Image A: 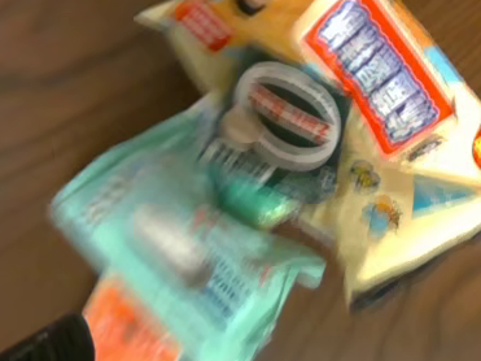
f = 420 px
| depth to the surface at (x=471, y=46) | 26.4 cm |
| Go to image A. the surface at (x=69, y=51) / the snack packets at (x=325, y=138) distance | 16.9 cm |
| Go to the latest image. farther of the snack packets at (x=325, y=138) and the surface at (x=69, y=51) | The surface at (x=69, y=51) |
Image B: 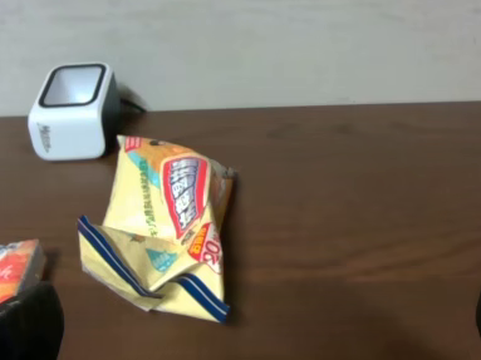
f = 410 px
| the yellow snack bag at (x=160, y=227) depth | 33.4 cm |
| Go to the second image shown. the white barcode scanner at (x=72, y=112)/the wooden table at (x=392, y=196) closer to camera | The wooden table |
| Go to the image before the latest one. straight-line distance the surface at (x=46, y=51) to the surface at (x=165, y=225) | 14.7 cm |
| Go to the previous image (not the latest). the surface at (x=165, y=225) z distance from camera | 19.8 cm |
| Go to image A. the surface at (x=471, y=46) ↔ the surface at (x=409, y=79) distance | 9.7 cm |
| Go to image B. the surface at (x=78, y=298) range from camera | 32.3 cm |
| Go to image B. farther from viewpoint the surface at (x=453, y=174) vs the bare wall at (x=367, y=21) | The bare wall at (x=367, y=21) |
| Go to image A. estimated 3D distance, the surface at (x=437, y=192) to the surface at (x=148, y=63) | 18.5 cm |
